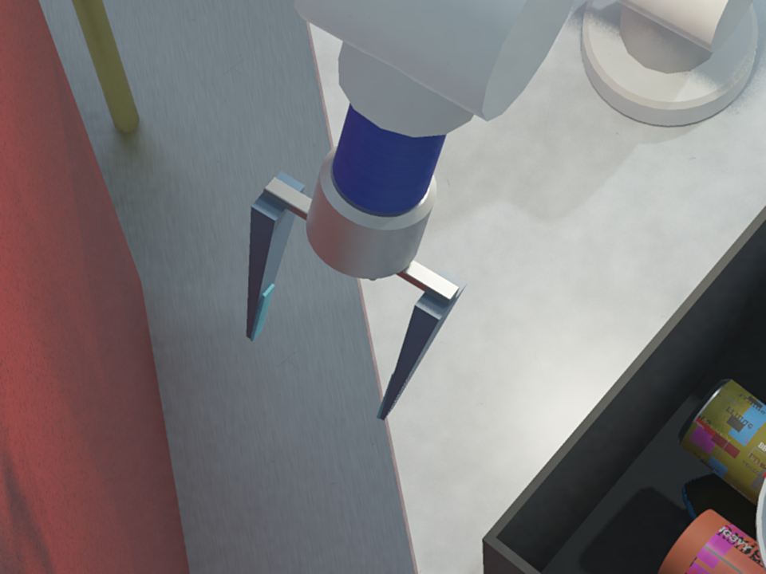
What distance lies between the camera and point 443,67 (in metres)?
1.185

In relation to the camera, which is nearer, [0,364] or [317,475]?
[0,364]

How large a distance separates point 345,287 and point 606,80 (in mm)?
942

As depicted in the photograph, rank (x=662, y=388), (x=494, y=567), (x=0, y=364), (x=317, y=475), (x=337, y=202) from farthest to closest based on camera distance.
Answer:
(x=317, y=475) → (x=662, y=388) → (x=494, y=567) → (x=0, y=364) → (x=337, y=202)

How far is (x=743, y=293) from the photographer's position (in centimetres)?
171.3

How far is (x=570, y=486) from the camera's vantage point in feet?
5.398

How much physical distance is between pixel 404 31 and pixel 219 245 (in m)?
1.611

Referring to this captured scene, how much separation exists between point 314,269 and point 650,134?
3.084ft

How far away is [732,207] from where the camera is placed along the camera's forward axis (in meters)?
1.847

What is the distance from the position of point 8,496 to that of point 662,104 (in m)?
0.637

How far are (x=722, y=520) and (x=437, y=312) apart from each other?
36.0 cm

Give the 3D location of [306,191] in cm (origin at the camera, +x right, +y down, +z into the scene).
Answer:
(-8.0, -9.9, 280.0)

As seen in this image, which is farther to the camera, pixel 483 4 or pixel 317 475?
pixel 317 475

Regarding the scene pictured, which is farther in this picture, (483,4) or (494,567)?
(494,567)

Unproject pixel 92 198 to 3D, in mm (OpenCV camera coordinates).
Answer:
(-251, -77, 2330)

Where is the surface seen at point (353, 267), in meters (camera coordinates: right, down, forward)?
(-0.015, -0.010, 1.344)

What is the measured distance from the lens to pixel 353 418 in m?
2.712

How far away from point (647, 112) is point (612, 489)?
0.265 m

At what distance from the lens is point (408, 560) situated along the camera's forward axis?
2.658 m

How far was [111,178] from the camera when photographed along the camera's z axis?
2814mm

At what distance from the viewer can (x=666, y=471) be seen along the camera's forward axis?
178.1 centimetres

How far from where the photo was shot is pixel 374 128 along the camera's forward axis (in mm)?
1271

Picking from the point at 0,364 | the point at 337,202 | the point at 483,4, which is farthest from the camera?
the point at 0,364
